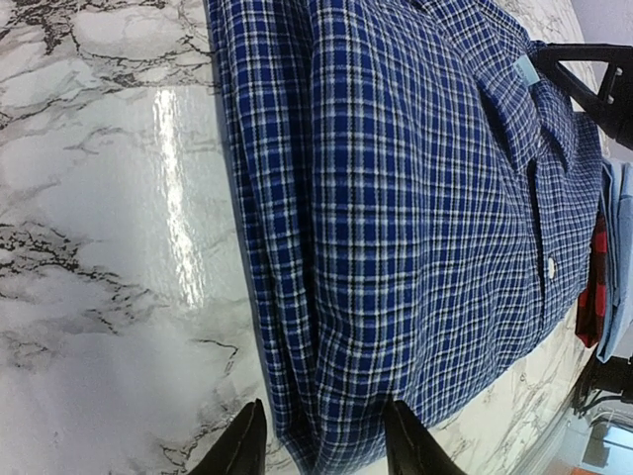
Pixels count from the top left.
From where the camera sits, does the spot at (352, 25) lie nearer than the spot at (540, 54)? Yes or no?
=> Yes.
The spot at (374, 196) closer than 10 cm to the lens? Yes or no?
=> Yes.
Give the depth of the spot at (39, 262) relative to the camera. (Unit: cm) Leave out the unit.
=> 7.5
How far are the spot at (352, 25) and the spot at (184, 22) from each other? (Unit: cm) Leave out the unit.
=> 6.2
Guess how far the spot at (184, 22) is from the lens. (Unit: cm) Leave out the unit.
=> 9.4
Along the viewing direction, how far away is the spot at (431, 138)? (Unit: cm) Leave out the unit.
=> 10.7
